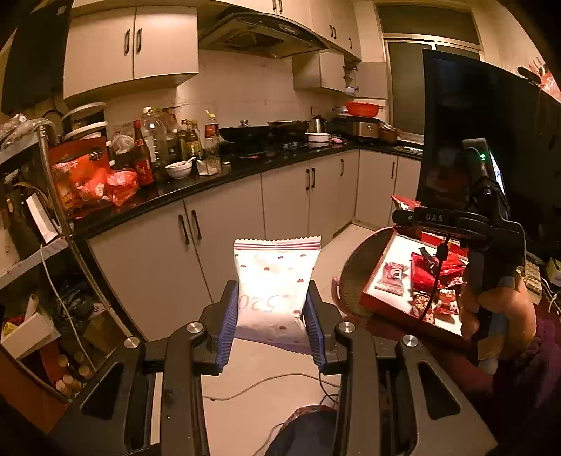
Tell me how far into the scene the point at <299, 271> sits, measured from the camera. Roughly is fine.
12 cm, roughly.
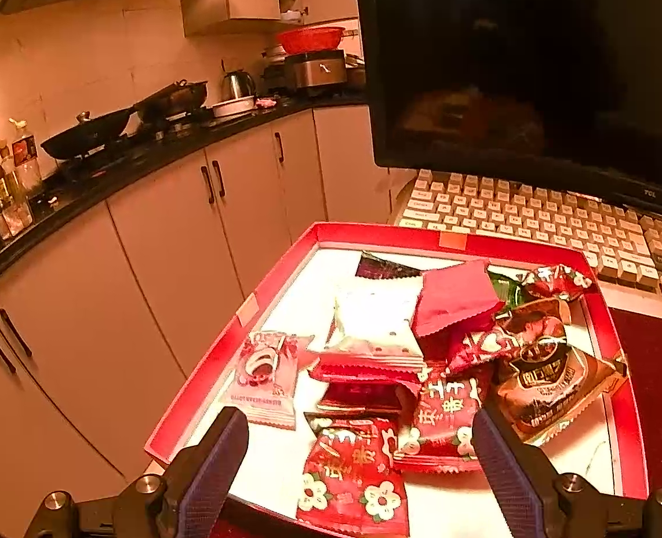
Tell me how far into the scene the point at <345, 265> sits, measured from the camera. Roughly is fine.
33 cm, roughly.
